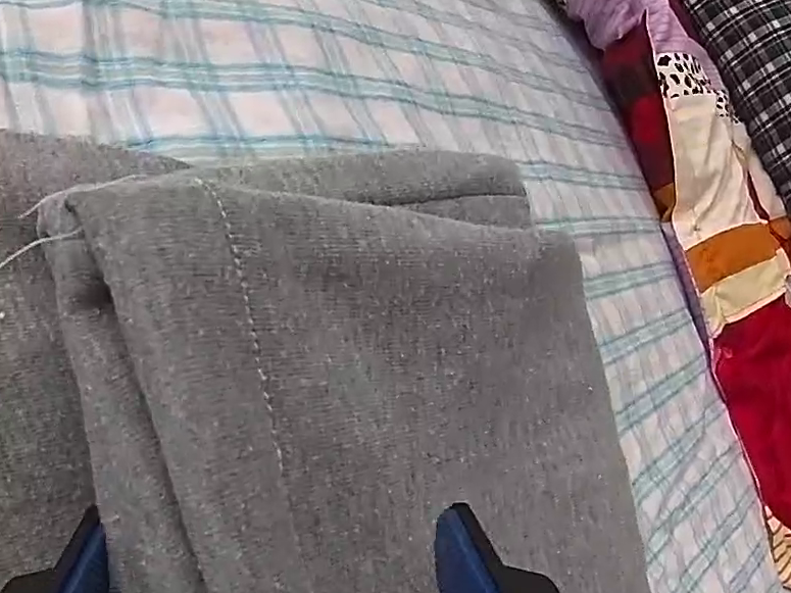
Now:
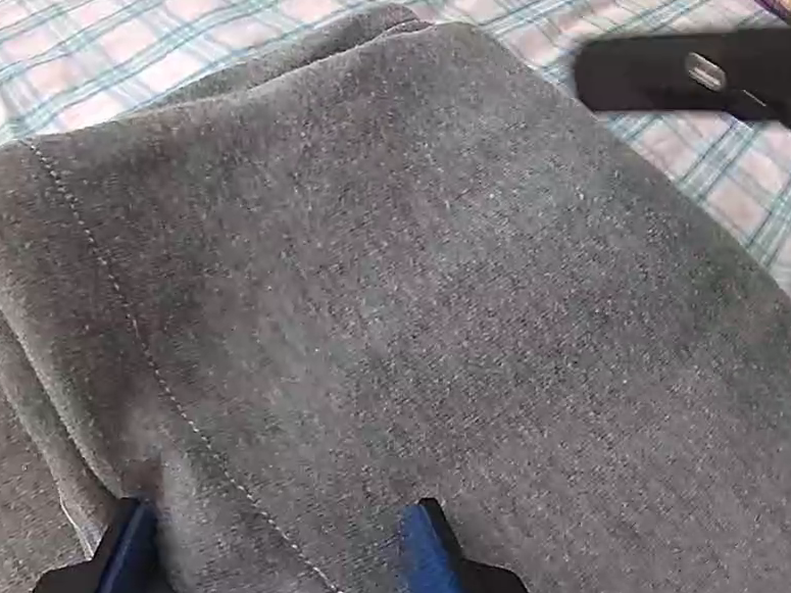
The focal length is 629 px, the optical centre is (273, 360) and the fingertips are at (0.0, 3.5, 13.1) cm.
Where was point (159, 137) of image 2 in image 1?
[341, 247]
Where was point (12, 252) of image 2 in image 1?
[182, 335]
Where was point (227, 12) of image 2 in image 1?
[325, 79]
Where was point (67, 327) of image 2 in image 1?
[229, 444]
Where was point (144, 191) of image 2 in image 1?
[310, 306]
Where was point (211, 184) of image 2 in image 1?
[371, 324]
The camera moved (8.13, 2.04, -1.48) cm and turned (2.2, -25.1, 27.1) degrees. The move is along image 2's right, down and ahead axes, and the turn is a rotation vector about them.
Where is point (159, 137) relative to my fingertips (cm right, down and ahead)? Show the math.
In image 1: (341, 247)
Lens distortion: small
Corrected for the turn = (341, 247) rotated by (-2.2, 25.1, -27.1) degrees = (575, 167)
Disparity in x = 575 - 159 = 416 px
Pixels from centre = 575 - 273 = 302 px
Depth = (focal length * move right - pixels from centre * move ahead) / disparity = (629 * 8.13 - 302 * (-1.48)) / 416 = (5113.77 - (-446.96)) / 416 = 5560.73 / 416 = 13.4 cm
Right of the camera: about -2.6 cm
Down from the camera: about -5.0 cm
From the fingertips = (right, down, depth) - fingertips = (-2.6, -5.0, 13.4) - (0.0, 3.5, 13.1) = (-2.6, -8.5, 0.3) cm
Would the fingertips close on that exact spot? no
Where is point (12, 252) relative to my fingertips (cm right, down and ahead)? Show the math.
In image 1: (182, 335)
Lens distortion: significant, but it mostly cancels in the depth
Corrected for the turn = (182, 335) rotated by (-2.2, 25.1, -27.1) degrees = (457, 337)
Disparity in x = 457 - 12 = 445 px
Pixels from centre = 457 - 273 = 184 px
Depth = (focal length * move right - pixels from centre * move ahead) / disparity = (629 * 8.13 - 184 * (-1.48)) / 445 = (5113.77 - (-272.32)) / 445 = 5386.09 / 445 = 12.1 cm
Right of the camera: about -5.4 cm
Down from the camera: about -2.2 cm
From the fingertips = (right, down, depth) - fingertips = (-5.4, -2.2, 12.1) - (0.0, 3.5, 13.1) = (-5.4, -5.7, -1.0) cm
Would the fingertips close on that exact spot? no
